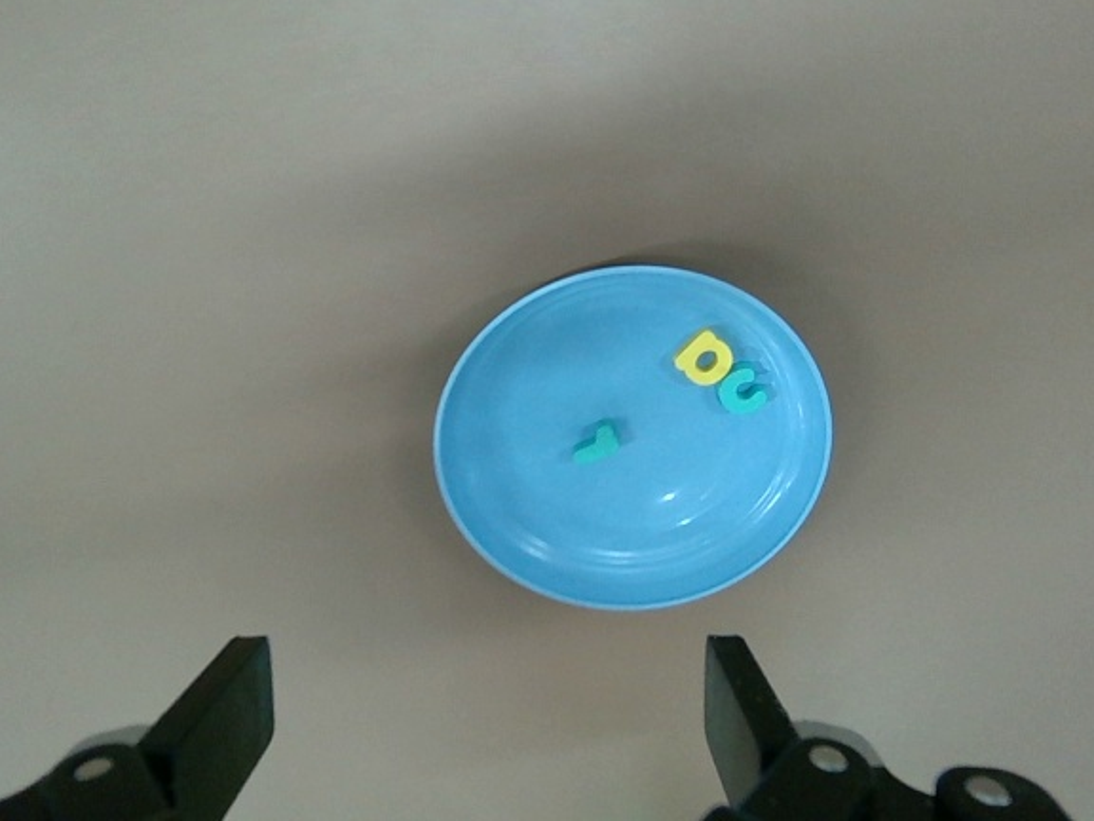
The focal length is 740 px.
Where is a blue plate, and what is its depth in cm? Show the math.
Position in the image: (601, 477)
Opposite edges: (435, 438), (830, 438)
Apparent span = 830 - 435 = 395 px
Physical span: about 19.7 cm
Distance from the camera = focal length * physical span / apparent span = 740 * 19.7 / 395 = 36.9 cm
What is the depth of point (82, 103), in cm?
32.7
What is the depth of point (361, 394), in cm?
38.5
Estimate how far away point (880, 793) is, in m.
0.099
